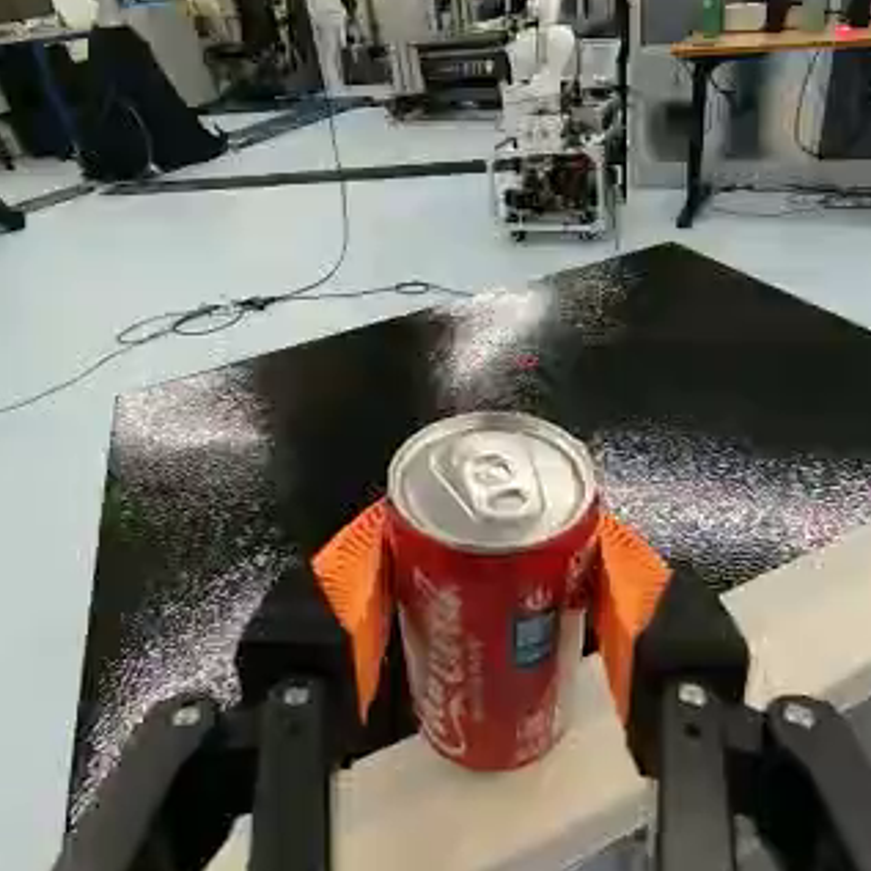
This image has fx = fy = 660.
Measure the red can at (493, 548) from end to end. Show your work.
Physical span ~ 10.6 cm
Endpoints: (493, 413), (493, 767)
Apparent span = 767 - 413 = 354 px
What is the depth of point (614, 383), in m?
0.415
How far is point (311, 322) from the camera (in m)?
2.443
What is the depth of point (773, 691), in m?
0.228
